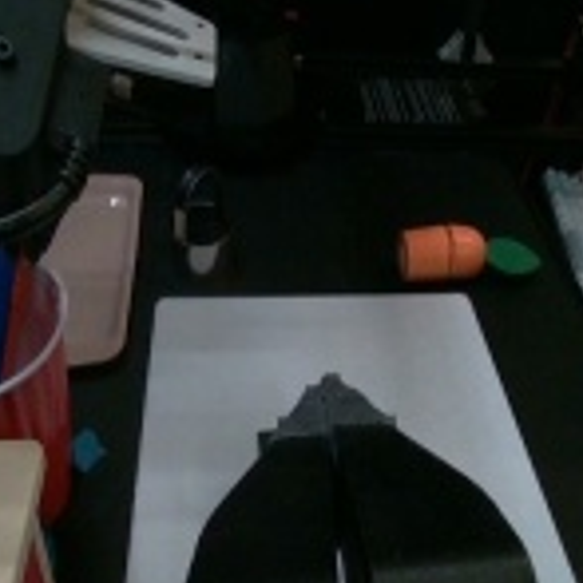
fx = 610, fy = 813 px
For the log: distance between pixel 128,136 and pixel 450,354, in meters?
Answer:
0.42 m
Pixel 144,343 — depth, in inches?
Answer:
20 in
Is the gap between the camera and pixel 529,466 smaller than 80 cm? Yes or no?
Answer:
yes
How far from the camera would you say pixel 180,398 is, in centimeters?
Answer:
47 cm
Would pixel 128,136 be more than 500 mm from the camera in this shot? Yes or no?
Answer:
yes
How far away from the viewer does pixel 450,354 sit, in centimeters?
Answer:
51 cm
